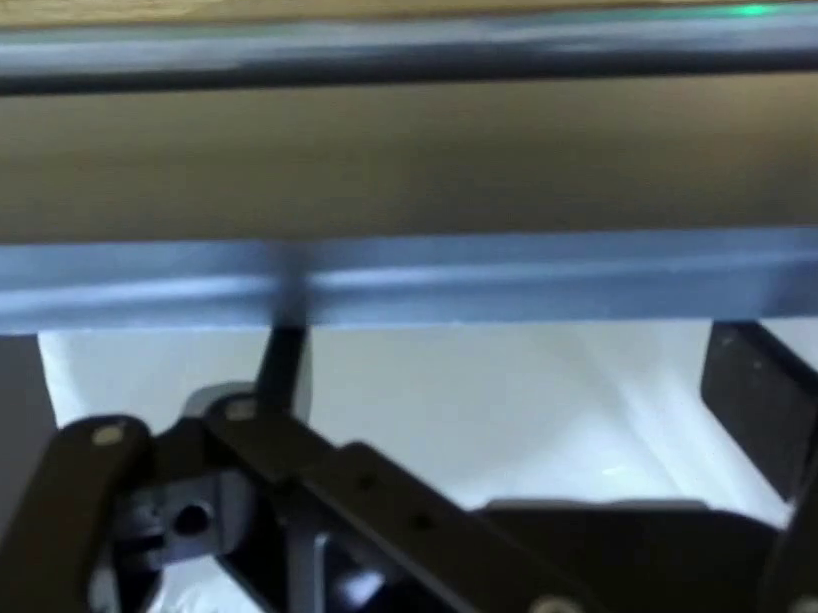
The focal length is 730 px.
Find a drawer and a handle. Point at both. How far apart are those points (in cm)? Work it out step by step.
Drawer: pixel (363, 192), depth ≈ 15.4 cm
Handle: pixel (363, 53), depth ≈ 16.1 cm
Difference across the image ≈ 3.1 cm
Depth difference = 16.1 - 15.4 = 0.7 cm
Distance = √(difference across the image² + depth difference²) = √(3.1² + 0.7²) = 3.2 cm
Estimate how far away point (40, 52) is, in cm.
16.3
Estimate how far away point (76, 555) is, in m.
0.08
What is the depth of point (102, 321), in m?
0.14
